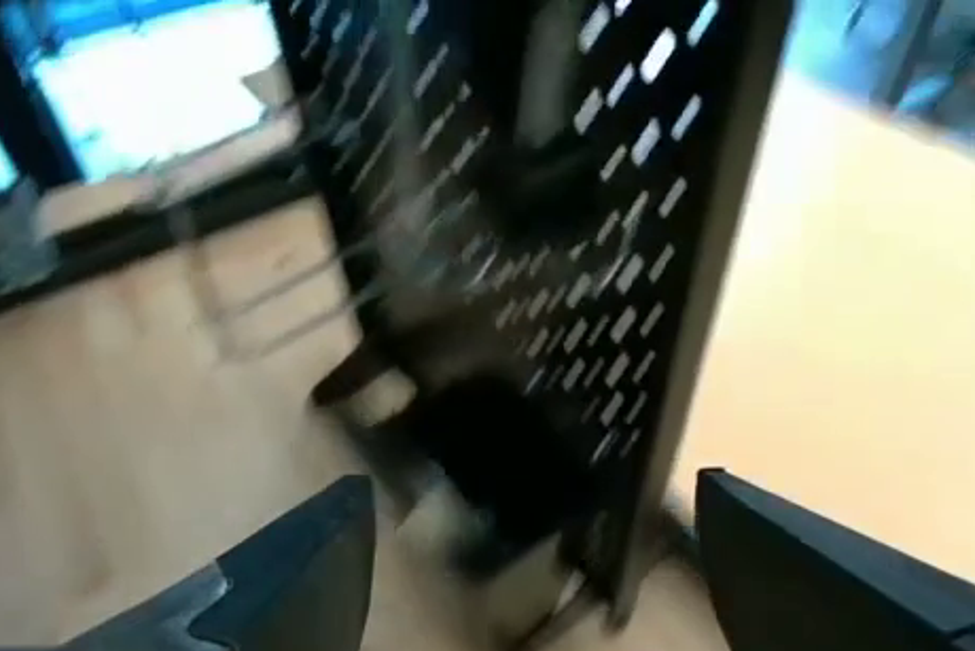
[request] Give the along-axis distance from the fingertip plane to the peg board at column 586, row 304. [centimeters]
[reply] 16.5cm forward.
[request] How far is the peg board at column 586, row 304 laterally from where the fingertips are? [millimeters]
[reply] Best guess: 32mm to the right.
